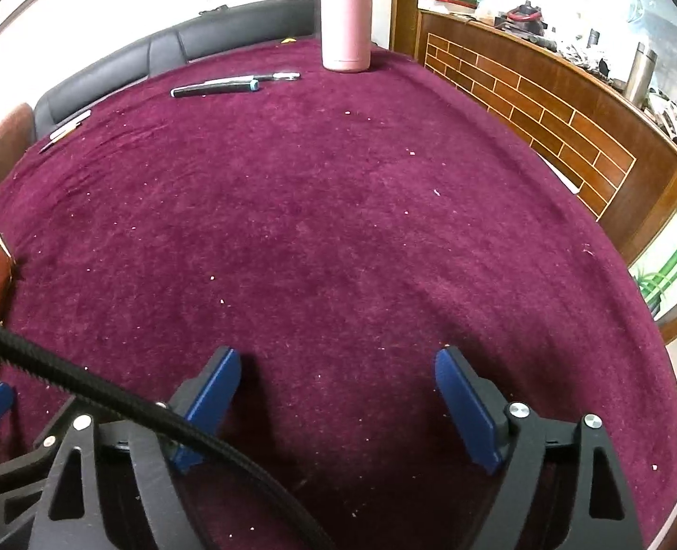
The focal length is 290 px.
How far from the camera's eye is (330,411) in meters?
0.106

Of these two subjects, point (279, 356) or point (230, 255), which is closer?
point (279, 356)

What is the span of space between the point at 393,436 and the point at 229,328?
0.085 m

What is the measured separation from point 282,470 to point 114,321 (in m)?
0.119

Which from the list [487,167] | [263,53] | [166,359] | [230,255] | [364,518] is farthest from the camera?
[263,53]

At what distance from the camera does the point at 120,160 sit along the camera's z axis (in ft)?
0.727

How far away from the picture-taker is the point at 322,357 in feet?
0.389

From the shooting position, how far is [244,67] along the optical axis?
36.0 centimetres

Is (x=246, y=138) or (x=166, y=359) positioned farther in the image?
(x=246, y=138)

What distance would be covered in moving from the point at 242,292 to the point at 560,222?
210 mm

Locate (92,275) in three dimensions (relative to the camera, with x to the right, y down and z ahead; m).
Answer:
(-0.163, 0.000, 0.142)

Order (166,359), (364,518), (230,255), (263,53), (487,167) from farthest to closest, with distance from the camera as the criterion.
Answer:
(263,53)
(487,167)
(230,255)
(166,359)
(364,518)

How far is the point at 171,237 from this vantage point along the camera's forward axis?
0.158 metres

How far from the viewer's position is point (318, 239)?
0.503 ft

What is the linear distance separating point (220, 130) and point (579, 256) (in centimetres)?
31.0

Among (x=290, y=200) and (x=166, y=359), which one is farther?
(x=290, y=200)

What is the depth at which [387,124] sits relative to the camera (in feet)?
0.750

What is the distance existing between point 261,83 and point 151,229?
0.847ft

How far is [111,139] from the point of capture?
0.856ft

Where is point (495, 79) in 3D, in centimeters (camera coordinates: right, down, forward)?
(46.2, -57.5, 62.0)

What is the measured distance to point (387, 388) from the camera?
0.362 ft

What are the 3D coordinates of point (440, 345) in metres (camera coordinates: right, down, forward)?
(0.045, 0.031, 0.120)

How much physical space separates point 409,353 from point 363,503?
0.066 m
